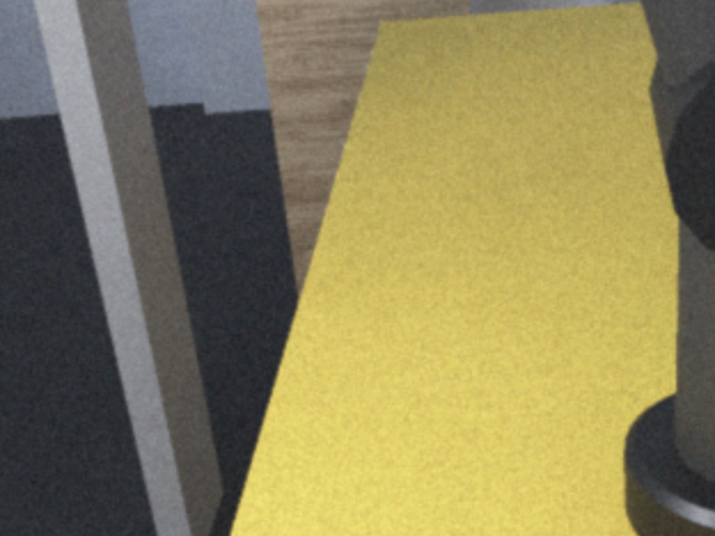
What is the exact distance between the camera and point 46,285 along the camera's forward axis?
8.262 feet

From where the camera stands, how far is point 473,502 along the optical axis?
47.1cm

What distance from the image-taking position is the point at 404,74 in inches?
42.46

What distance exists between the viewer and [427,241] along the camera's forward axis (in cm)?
71.5

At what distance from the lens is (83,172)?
1.309m
